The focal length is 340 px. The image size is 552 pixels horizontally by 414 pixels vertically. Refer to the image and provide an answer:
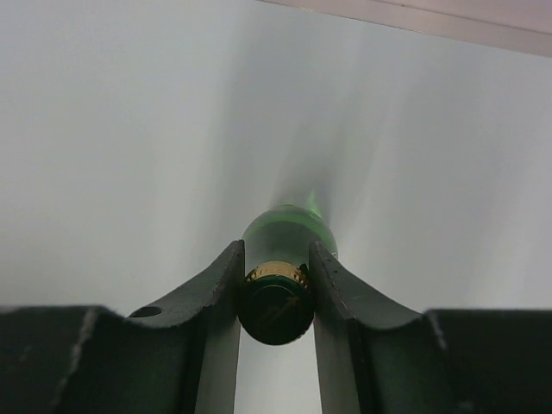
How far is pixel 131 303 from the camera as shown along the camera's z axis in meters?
0.32

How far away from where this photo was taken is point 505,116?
11.14 inches

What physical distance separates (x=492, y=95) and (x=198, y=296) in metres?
0.31

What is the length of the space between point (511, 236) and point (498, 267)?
2.9 cm

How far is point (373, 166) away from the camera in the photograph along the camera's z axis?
0.29 meters

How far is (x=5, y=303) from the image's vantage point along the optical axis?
0.33m

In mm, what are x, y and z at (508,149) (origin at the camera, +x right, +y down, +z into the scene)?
(194, -51, 283)

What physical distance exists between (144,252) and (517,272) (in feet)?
1.08

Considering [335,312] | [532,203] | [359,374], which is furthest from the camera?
[532,203]

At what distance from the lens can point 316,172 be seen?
298mm

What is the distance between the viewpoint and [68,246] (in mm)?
322

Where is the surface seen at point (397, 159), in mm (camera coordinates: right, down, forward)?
(102, -43, 292)

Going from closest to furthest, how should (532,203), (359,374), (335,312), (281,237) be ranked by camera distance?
1. (359,374)
2. (335,312)
3. (281,237)
4. (532,203)

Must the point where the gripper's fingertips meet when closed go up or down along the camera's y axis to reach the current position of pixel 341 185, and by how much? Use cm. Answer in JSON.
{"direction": "up", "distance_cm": 3.7}

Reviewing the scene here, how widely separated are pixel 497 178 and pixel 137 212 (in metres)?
0.32

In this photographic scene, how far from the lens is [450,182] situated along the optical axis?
0.944ft

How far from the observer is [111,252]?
31.8cm

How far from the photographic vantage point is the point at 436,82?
288mm

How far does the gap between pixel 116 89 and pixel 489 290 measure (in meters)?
0.38

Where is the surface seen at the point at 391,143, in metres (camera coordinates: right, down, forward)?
(0.096, -0.057, 0.292)

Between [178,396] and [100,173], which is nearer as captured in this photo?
[178,396]

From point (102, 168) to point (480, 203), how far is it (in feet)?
1.12

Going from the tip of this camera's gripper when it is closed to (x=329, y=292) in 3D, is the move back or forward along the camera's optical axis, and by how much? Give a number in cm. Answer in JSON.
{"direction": "back", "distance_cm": 5.4}

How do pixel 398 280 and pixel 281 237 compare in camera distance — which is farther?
pixel 398 280

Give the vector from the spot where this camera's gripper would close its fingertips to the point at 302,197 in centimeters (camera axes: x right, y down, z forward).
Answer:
(2.1, -2.8, 15.0)

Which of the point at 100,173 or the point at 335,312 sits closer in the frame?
the point at 335,312

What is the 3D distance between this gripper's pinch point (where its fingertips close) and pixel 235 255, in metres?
0.03
